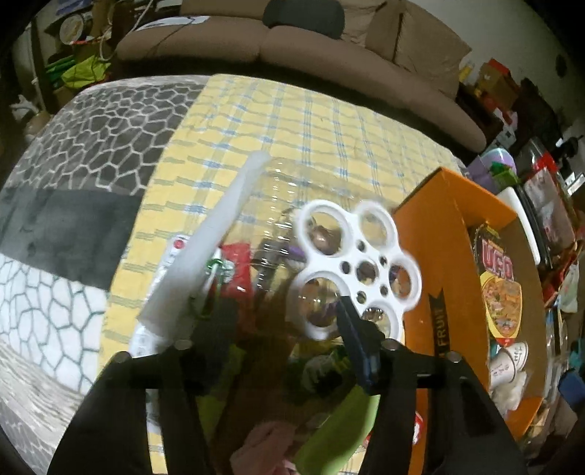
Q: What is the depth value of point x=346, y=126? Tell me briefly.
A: I'd say 30.2 centimetres.
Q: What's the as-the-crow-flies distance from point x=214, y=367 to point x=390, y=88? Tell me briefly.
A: I'd say 97.6 centimetres.
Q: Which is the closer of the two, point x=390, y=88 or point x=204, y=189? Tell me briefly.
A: Point x=204, y=189, it seems.
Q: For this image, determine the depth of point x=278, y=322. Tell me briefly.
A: About 14.7 centimetres.
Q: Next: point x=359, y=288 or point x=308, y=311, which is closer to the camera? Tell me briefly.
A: The closer one is point x=359, y=288.
